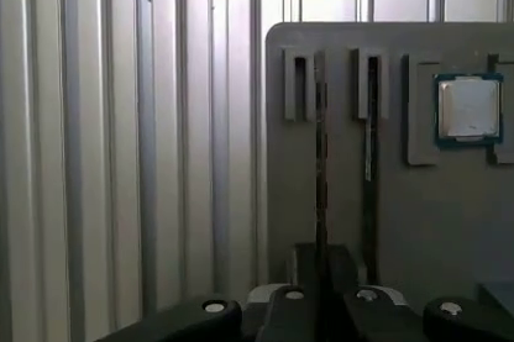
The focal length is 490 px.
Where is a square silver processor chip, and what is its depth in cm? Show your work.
Pixel: (470, 99)
Opposite edges: (468, 75), (470, 141)
Size in the image = √((470 − 468)² + (141 − 75)²) = 66 px
Physical size ≈ 3.4 cm
Distance from the camera = focal length × physical size / size in the image = 490 × 3.4 / 66 = 25.2 cm
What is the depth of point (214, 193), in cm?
26.5
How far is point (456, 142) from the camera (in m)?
0.253
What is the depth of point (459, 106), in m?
0.248
